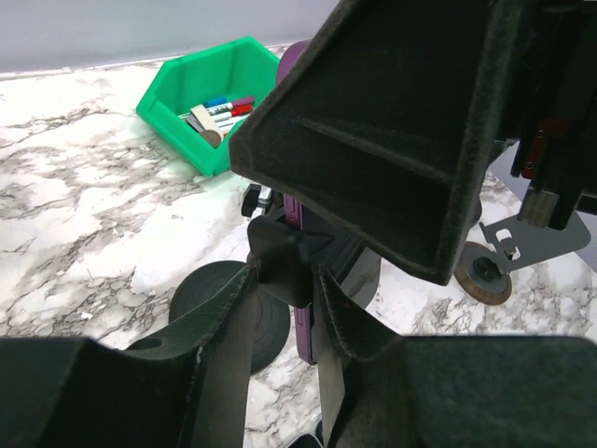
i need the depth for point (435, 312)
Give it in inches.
Looks like 17.1 inches.
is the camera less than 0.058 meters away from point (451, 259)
No.
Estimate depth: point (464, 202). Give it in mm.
About 66 millimeters.
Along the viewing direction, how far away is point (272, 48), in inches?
Looks like 25.2 inches.
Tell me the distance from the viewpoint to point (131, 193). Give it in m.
0.386 meters from the camera.
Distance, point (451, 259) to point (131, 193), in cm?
Just about 38.0 centimeters.
